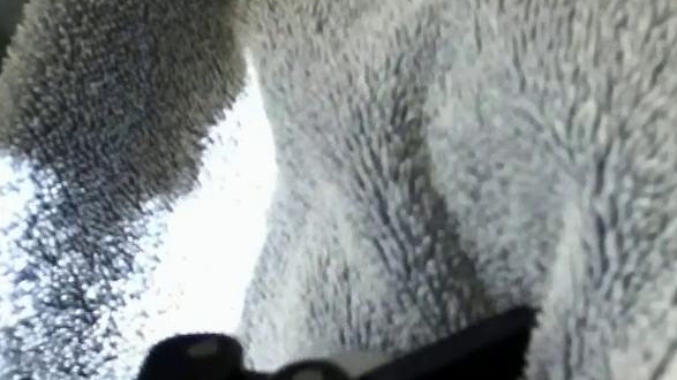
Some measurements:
what is distance of the surface at (165, 60) to the camera
1. 0.19m
2. 0.10m
3. 0.66m
4. 0.36m
Answer: 1
The surface at (53, 245) vs the surface at (668, 252): how much deeper into the scene is the first?
1. 0.05m
2. 0.08m
Answer: 2
Tell me if the surface at (348, 309) is beyond 0.33m from the camera.
1. No
2. Yes
Answer: 1
Give the 3D distance separating the surface at (7, 21) and the surface at (53, 245).
1. 0.09m
2. 0.05m
3. 0.02m
Answer: 1
I want to know how far the surface at (670, 308) is from the camera.
1. 0.20m
2. 0.12m
3. 0.07m
Answer: 2
